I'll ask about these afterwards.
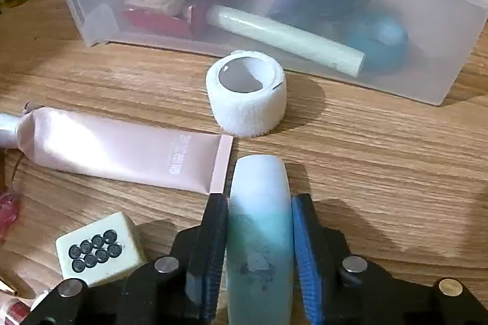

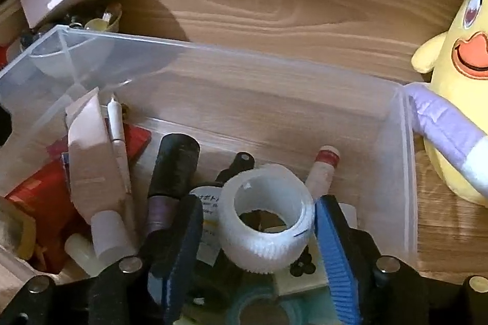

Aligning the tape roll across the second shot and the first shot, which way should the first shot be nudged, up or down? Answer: down
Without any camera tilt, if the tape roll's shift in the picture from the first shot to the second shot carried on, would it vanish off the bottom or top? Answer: bottom
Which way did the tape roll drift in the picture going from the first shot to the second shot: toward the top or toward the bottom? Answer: toward the bottom
